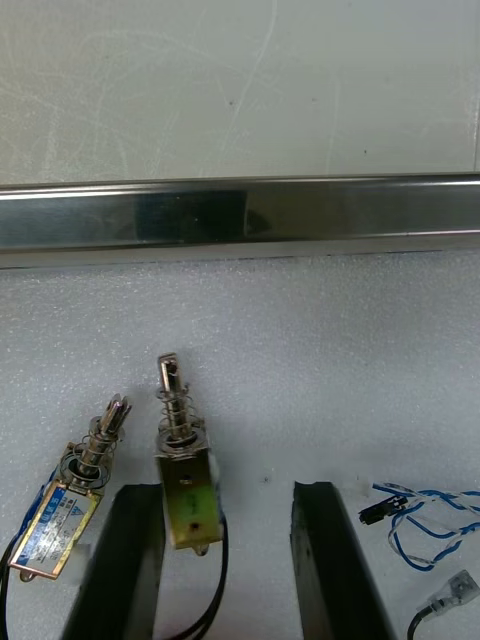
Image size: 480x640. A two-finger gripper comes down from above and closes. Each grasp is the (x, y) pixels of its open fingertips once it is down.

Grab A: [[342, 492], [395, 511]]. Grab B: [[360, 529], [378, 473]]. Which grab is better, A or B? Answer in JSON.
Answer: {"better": "B", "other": "slips"}

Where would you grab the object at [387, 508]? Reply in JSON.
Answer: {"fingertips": [[360, 535], [389, 468]]}

